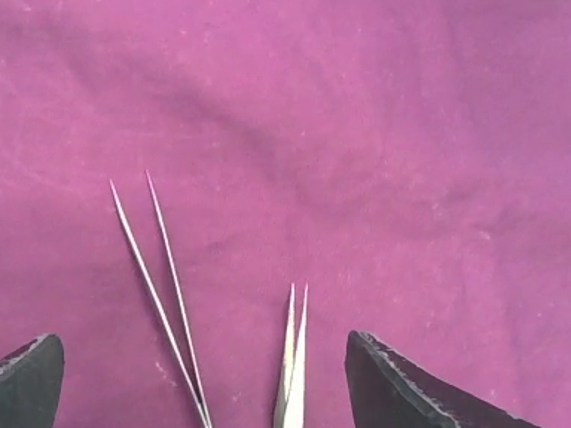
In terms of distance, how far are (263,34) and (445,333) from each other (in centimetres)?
16.4

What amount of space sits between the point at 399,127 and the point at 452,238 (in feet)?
0.199

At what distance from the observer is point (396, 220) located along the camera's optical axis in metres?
0.281

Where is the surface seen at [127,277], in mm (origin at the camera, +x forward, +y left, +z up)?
(228, 64, -25)

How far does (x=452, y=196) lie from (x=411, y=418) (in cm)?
21.2

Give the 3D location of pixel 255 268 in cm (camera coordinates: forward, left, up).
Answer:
(24.9, 1.3, -2.4)

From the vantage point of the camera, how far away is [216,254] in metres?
0.244

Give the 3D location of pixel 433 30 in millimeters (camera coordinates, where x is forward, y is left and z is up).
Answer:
(310, -75, 94)

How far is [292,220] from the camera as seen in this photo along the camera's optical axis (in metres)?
0.260

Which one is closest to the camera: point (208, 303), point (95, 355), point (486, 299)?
point (95, 355)

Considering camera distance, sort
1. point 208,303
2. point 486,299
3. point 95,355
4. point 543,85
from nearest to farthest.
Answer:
1. point 95,355
2. point 208,303
3. point 486,299
4. point 543,85

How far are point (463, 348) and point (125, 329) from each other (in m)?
0.162

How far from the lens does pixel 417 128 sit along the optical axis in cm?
29.5

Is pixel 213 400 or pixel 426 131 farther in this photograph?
pixel 426 131

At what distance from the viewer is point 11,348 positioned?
206 mm

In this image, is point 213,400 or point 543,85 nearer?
point 213,400

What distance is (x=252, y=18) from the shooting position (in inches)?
10.64

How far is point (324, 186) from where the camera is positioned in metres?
0.269

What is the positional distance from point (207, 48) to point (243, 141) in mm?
44

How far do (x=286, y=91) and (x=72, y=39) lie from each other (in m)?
0.096

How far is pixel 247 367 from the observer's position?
0.787 ft

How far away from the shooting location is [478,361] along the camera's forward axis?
286 millimetres

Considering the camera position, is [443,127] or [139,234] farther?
[443,127]
